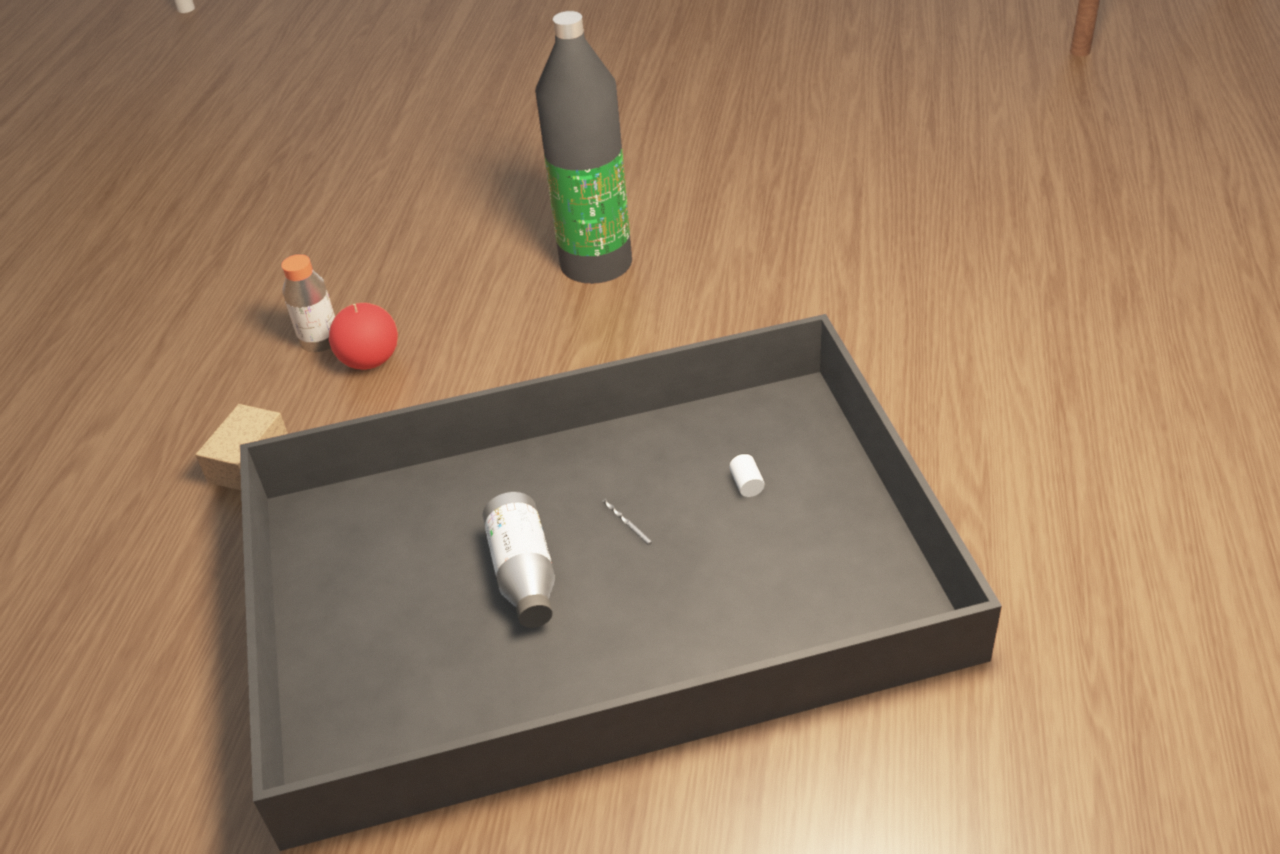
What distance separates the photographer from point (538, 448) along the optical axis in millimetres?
1299

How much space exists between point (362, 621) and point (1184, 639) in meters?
0.717

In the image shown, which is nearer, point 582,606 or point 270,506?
point 582,606

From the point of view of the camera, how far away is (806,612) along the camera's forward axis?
112.3cm

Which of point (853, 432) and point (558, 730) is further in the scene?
point (853, 432)

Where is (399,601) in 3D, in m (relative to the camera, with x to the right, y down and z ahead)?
(-0.221, 0.160, 1.166)

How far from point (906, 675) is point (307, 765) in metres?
0.501

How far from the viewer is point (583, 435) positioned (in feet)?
4.294

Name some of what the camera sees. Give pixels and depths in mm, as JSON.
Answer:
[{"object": "cylinder", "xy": [746, 475], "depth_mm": 1217}]

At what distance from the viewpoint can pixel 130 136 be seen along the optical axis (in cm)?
183.6

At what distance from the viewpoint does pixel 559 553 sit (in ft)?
3.918

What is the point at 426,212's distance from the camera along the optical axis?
1636 mm

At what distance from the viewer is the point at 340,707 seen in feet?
3.562

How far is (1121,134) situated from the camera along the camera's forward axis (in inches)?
65.05

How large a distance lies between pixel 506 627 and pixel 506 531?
0.282 feet

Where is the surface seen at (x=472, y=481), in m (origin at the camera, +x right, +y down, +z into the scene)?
(-0.168, 0.055, 1.272)

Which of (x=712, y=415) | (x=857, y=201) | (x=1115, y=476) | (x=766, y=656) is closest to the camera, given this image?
(x=766, y=656)

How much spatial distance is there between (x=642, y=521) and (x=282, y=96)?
3.409ft
